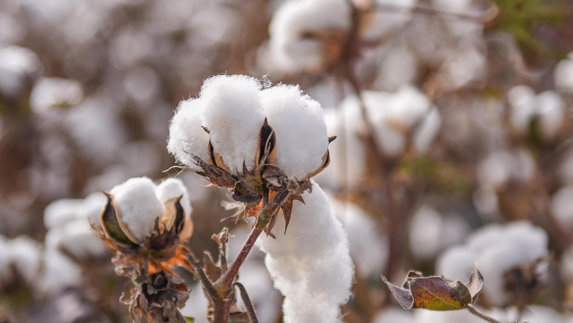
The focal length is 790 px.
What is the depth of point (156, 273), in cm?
39.3
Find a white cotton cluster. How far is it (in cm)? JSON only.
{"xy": [245, 123], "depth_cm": 34.9}
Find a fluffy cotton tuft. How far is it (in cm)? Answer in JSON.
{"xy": [495, 256], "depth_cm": 52.9}
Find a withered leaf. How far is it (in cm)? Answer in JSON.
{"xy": [437, 292], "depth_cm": 36.2}
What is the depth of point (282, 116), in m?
0.36
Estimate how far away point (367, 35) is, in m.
0.67
